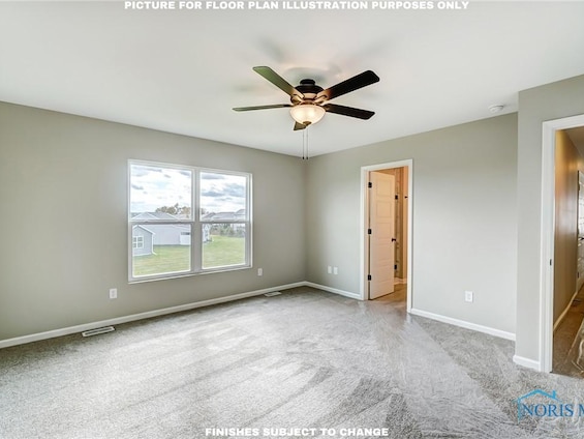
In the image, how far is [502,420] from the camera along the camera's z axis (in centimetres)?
188

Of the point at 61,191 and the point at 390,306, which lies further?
the point at 390,306

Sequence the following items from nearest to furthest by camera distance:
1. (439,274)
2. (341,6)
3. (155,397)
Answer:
(341,6) → (155,397) → (439,274)

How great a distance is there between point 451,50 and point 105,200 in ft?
12.6

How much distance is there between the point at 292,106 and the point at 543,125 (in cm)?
216

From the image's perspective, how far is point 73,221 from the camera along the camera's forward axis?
339 cm

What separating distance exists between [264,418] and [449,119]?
3.57 m

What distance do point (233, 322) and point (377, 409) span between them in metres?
2.15

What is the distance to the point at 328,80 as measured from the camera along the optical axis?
8.06 ft

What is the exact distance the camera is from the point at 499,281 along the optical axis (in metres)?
3.31

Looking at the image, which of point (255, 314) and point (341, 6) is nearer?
point (341, 6)

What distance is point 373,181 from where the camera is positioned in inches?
191

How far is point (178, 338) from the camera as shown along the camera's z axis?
3238 millimetres

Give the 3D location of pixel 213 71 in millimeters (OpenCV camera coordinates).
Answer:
(-630, -1184, 2357)

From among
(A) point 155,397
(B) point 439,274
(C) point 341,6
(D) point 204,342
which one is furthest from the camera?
(B) point 439,274

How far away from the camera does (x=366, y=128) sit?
3842 millimetres

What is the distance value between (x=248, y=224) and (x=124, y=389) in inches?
120

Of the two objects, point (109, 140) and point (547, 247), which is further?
point (109, 140)

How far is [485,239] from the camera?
3.43 m

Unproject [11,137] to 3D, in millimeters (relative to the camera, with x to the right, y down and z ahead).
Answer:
(-2884, -846, 3054)

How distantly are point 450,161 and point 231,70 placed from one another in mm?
2906

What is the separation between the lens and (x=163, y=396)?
2.19 m

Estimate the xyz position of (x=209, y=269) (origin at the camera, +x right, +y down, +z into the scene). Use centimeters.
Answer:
(-127, 77, 452)
